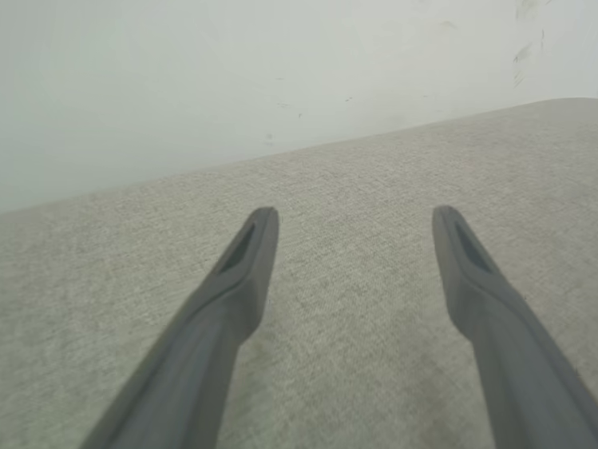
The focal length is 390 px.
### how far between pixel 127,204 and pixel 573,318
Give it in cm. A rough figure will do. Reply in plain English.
23 cm

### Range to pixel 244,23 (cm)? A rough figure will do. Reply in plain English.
Somewhere near 39 cm.

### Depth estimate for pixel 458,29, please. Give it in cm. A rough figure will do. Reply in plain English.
About 50 cm.

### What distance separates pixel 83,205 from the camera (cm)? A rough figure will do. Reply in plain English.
Close to 25 cm.

